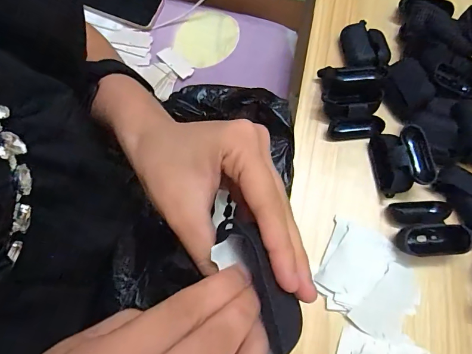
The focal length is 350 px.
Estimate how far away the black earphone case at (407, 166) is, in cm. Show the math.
Opposite edges: (382, 133), (400, 194)
Physical size: about 6.7 cm
Size in pixels = sqrt((400 - 382)^2 + (194 - 133)^2) = 64 px
Depth = focal length * physical size / size in pixels = 350 * 6.7 / 64 = 36.6 cm
